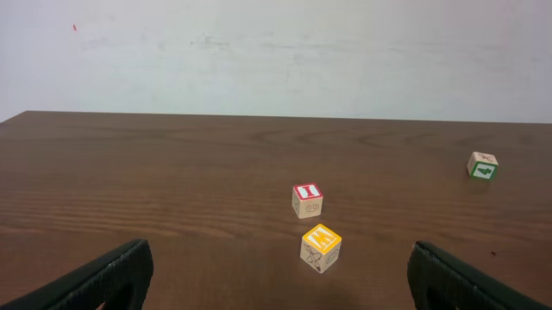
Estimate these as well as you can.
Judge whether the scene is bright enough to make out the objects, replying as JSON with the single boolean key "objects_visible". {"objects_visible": true}
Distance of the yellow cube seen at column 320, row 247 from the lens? about 0.271 m
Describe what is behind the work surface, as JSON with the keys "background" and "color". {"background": "plain wall", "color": "white"}
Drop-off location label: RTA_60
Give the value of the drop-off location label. RTA_60
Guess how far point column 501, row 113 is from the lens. about 0.638 m
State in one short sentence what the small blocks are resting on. The small blocks are resting on a brown wooden tabletop.
